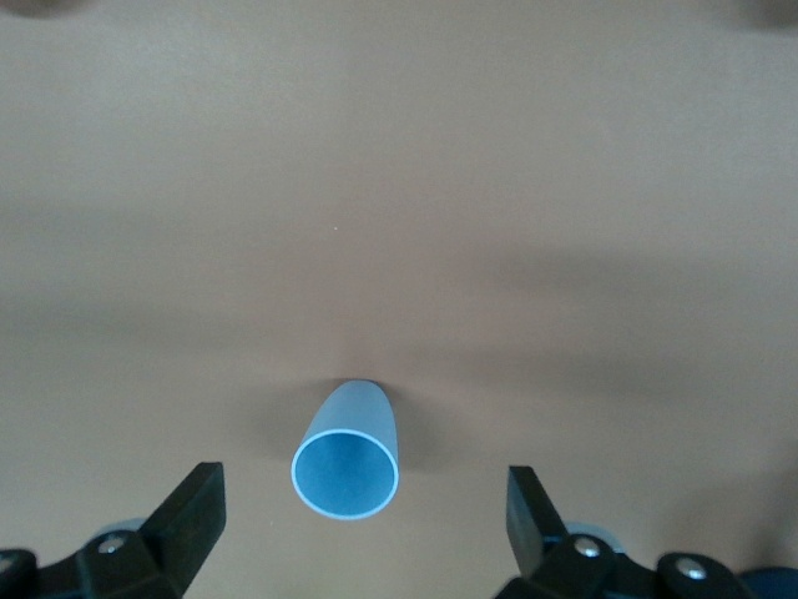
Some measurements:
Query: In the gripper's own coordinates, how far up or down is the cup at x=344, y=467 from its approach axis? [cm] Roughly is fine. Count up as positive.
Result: -11
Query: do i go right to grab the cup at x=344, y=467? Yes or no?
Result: no
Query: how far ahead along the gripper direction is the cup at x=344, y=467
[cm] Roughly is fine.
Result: 23
